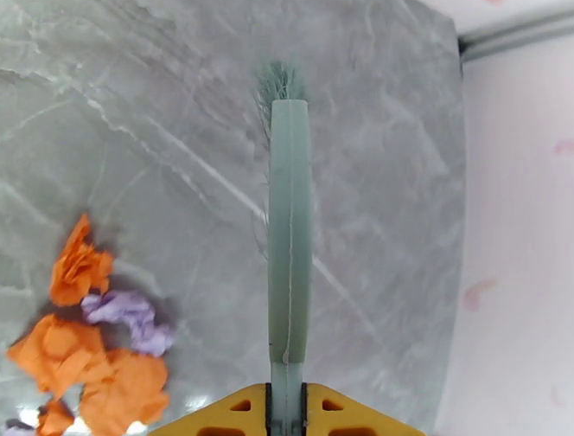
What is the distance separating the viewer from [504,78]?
15.64 inches

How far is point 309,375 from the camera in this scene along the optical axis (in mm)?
308

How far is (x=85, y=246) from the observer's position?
0.215 meters

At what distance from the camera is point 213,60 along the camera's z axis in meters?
0.262

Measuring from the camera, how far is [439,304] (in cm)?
38.3

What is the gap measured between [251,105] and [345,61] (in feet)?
0.355

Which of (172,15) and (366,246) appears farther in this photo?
(366,246)

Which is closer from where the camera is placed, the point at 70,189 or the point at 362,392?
the point at 70,189

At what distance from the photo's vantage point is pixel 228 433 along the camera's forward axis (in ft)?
0.227

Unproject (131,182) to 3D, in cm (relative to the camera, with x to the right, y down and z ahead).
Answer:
(-10.9, -2.5, 23.9)

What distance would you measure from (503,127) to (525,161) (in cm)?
5.7

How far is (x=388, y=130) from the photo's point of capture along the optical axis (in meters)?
0.341

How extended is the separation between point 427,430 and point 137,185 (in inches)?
17.74

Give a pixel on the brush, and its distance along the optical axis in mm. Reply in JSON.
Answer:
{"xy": [290, 239], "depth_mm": 76}

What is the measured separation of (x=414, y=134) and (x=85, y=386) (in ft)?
1.250

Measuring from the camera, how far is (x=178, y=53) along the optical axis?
249mm

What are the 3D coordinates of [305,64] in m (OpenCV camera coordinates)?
(0.016, -0.133, 0.298)

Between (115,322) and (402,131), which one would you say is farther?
(402,131)
